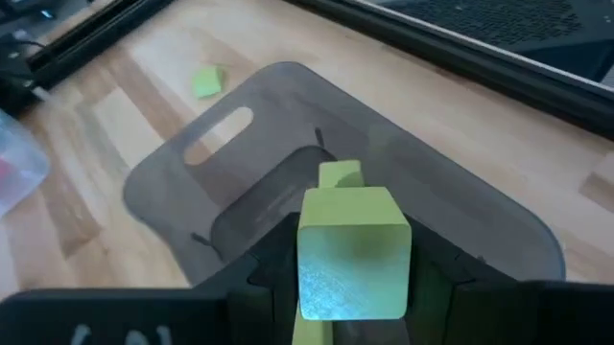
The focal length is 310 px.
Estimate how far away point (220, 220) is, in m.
0.25
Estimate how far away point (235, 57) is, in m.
0.36
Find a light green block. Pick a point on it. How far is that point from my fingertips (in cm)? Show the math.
Where the fingertips would meet: at (341, 226), depth ≈ 10.9 cm
Light green block: at (354, 251), depth ≈ 8.2 cm
Forward = object depth - fingertip depth = 8.2 - 10.9 = -2.7 cm
Right of the fingertips ≈ 0.1 cm
Down from the fingertips ≈ 0.2 cm
Straight-line distance = √(forward² + right² + down²) = √((-2.7)² + 0.1² + 0.2²) = 2.7 cm
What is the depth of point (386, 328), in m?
0.18
